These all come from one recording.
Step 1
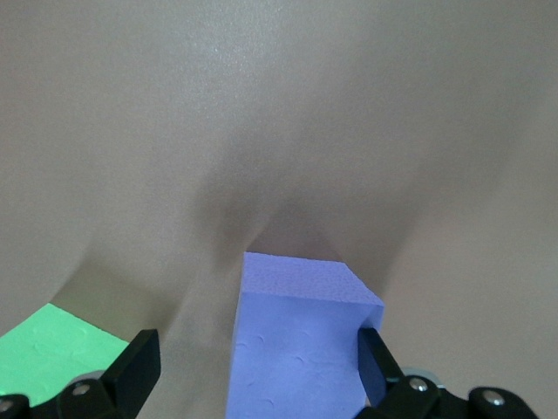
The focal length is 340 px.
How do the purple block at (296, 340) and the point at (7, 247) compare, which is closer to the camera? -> That's the purple block at (296, 340).
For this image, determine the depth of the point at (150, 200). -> Roughly 186 mm.
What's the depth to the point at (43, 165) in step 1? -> Roughly 180 mm.
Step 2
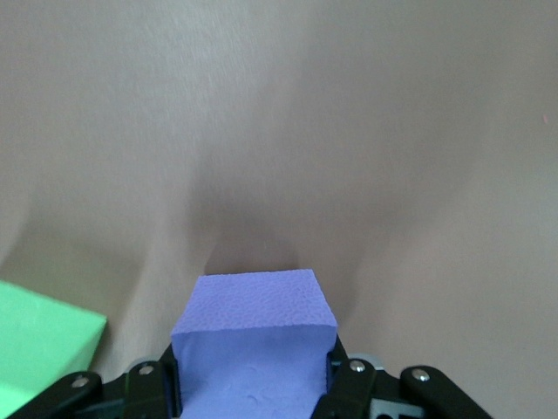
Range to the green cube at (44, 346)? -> I'd estimate 142 mm.
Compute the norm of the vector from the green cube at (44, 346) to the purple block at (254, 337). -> 96 mm or so.
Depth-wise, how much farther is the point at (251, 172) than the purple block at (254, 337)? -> 60 mm more distance.
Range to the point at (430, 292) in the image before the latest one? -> Roughly 203 mm from the viewpoint.
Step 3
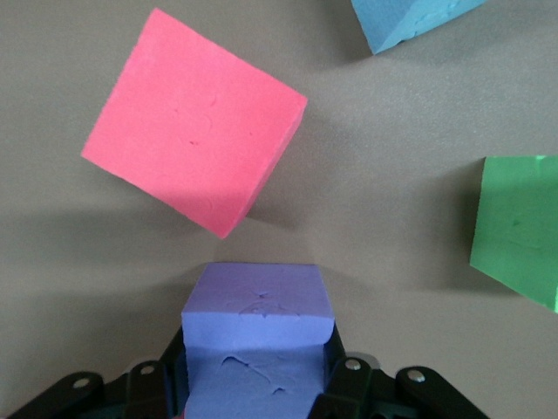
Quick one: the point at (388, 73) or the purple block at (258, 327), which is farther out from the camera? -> The point at (388, 73).
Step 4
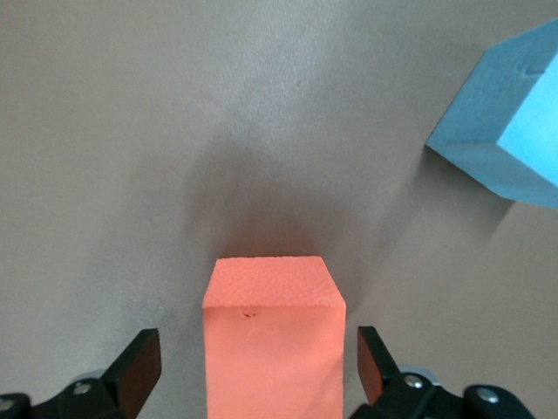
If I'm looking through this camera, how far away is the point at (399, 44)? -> Its depth is about 176 mm.
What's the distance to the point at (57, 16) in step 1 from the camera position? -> 169 mm or so.
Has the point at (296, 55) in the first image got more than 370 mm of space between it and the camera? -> No.
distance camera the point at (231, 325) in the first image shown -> Estimated at 200 mm.
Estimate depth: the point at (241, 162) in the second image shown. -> Somewhere near 174 mm.
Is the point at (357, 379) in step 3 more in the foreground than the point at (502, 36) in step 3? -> Yes.
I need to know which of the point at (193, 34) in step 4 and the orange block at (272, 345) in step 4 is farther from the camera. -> The point at (193, 34) in step 4, it's more distant.
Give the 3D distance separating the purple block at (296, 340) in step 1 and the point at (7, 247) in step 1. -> That's roughly 169 mm.
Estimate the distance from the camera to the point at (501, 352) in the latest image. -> 214 mm or so.
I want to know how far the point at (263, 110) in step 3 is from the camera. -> It's roughly 117 mm from the lens.
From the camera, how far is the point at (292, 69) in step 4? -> It's roughly 175 mm from the lens.
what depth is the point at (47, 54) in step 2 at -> Approximately 158 mm.
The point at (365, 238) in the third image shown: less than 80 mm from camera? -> No.
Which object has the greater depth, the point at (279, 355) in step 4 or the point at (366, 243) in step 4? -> The more distant is the point at (366, 243) in step 4.
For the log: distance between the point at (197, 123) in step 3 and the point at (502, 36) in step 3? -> Looks like 161 mm.
